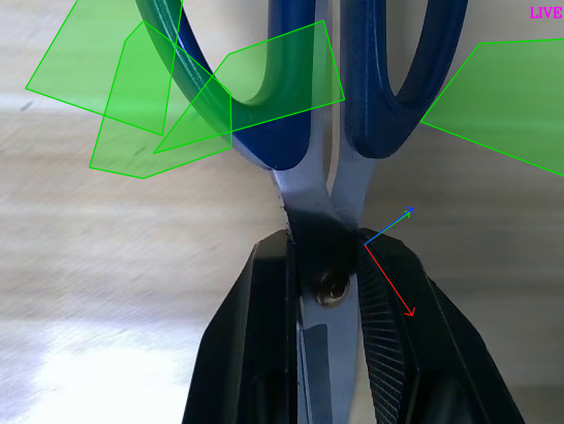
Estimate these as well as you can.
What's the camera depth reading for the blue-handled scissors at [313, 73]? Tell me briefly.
Roughly 8.3 cm.
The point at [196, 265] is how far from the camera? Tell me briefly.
Roughly 12.2 cm from the viewpoint.
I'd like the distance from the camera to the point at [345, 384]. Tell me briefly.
10.6 cm.
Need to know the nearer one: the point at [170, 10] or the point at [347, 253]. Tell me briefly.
Looks like the point at [170, 10].
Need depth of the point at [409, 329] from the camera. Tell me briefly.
Looks like 6.4 cm.
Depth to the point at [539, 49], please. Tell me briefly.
Somewhere near 12.9 cm.
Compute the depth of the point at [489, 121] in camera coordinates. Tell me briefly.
Somewhere near 12.7 cm.
